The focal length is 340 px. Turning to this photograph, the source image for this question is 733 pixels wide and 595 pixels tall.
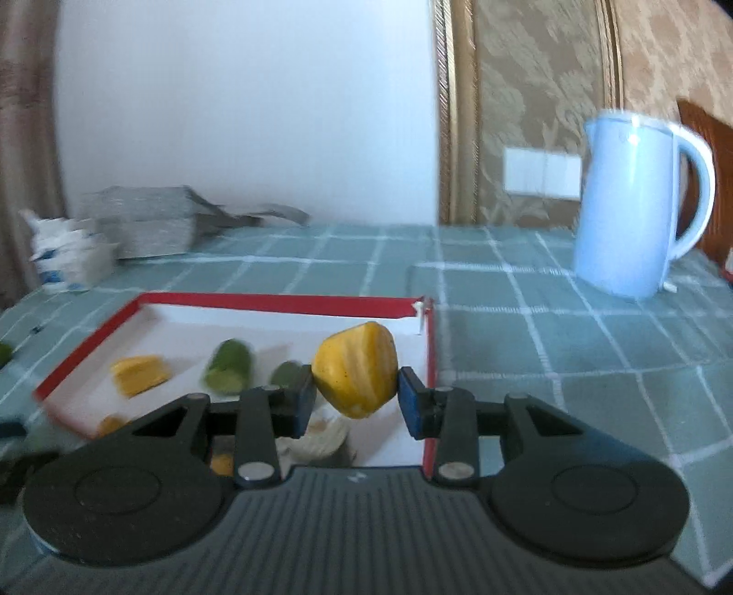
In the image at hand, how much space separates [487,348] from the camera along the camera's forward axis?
28.1 centimetres

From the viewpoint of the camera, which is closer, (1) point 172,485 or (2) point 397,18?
(1) point 172,485

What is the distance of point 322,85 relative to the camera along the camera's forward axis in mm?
642

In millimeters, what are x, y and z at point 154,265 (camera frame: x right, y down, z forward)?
(-336, -41, 499)

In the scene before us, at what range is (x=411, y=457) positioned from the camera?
0.187 m

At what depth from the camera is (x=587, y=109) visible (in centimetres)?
49.4

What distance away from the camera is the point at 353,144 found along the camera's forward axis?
0.694 meters

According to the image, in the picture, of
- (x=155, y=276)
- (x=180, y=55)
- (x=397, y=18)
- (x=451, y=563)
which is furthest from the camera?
(x=180, y=55)

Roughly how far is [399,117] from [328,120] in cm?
15.2

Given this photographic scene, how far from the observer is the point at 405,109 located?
643 millimetres

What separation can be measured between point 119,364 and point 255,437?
0.236 m

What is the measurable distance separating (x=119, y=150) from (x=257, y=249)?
68.5 cm

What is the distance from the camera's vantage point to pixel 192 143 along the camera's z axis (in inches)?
28.95

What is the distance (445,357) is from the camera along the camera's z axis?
0.909ft

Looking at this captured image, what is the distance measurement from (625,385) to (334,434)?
24.2cm

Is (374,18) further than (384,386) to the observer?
Yes

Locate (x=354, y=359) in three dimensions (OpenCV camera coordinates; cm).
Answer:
(0.0, 2.5, 12.1)

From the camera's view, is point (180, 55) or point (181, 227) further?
point (180, 55)

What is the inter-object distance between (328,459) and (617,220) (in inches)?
16.25

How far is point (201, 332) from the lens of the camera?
0.317 metres

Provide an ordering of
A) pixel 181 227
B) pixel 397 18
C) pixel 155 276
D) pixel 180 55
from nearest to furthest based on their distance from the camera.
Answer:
pixel 155 276, pixel 181 227, pixel 397 18, pixel 180 55

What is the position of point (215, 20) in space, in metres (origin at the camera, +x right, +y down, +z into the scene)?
(-0.341, -0.655, 0.583)

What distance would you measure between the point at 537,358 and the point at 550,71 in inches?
22.45
